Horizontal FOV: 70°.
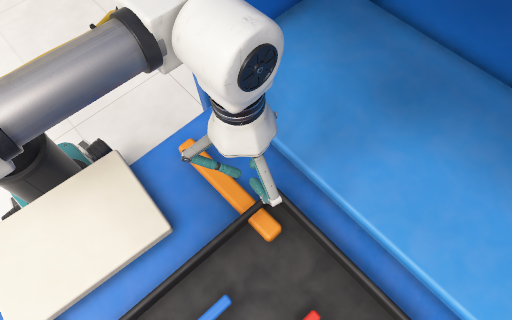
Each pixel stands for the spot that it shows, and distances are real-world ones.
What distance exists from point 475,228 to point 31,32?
224.2cm

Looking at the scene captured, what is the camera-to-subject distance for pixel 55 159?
35.64 inches

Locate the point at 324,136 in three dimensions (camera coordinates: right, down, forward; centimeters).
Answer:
(12.6, -4.3, 66.8)

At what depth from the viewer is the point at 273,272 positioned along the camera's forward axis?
1.904 ft

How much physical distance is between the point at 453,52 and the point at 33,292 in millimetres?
887

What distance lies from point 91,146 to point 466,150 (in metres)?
1.074

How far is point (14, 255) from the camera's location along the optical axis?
0.597 m

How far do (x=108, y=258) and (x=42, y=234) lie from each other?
128 millimetres

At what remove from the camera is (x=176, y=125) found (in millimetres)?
1638

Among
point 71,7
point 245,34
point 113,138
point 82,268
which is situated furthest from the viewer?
point 71,7

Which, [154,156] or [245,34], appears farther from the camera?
[154,156]

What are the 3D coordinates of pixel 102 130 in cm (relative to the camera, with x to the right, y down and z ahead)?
(-69.5, -13.4, 164.4)

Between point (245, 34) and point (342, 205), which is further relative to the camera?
point (342, 205)

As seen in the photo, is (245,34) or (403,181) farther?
(403,181)

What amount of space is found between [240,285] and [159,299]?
0.422 feet

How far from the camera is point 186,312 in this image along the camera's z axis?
55.9cm

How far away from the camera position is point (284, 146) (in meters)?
0.664

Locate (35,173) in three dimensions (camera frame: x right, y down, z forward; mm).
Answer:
(-520, 32, 856)

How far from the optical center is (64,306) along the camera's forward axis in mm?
560

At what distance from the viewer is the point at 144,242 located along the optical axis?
0.596m

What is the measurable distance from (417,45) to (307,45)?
229 millimetres

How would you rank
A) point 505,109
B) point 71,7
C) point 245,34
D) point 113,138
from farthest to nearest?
point 71,7 → point 113,138 → point 505,109 → point 245,34

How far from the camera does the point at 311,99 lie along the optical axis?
70.9 cm
